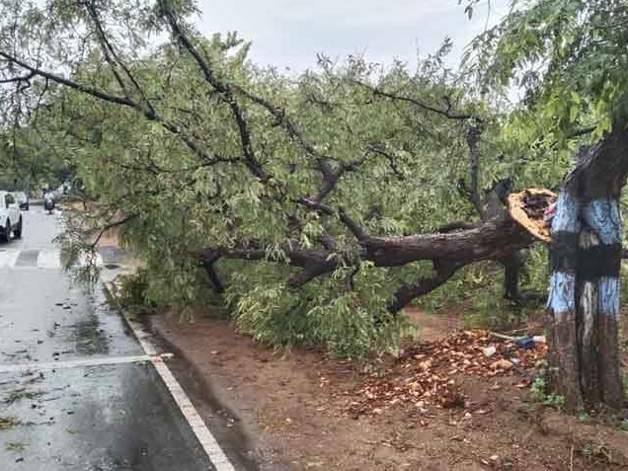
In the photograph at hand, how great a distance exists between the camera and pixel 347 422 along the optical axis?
6.23 m

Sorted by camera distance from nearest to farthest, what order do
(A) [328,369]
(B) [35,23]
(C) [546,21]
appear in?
(C) [546,21] < (B) [35,23] < (A) [328,369]

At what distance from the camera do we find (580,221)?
5592 millimetres

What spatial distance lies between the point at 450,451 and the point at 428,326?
18.8 ft

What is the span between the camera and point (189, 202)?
810 centimetres

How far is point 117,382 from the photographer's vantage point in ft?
25.0

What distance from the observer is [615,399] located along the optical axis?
18.2 ft

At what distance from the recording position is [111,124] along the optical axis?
860 cm

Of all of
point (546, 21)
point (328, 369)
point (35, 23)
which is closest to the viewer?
point (546, 21)

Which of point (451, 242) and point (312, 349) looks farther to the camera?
point (312, 349)

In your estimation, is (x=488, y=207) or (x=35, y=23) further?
(x=488, y=207)

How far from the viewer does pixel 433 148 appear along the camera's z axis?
935cm

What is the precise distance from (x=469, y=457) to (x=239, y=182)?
11.8ft

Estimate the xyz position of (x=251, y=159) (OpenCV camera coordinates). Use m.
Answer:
(-0.70, -0.86, 6.66)

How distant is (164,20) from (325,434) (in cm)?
470

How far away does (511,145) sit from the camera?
706 cm

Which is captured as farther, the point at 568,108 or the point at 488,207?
the point at 488,207

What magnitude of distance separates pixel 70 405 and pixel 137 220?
3.11m

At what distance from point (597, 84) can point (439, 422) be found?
3718 mm

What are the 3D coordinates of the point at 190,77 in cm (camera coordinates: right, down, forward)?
(-141, -180, 674)

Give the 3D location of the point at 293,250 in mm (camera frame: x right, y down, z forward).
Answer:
(-282, 208, 8281)

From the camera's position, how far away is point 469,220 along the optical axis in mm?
10245

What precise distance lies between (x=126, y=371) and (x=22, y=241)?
17.2 meters
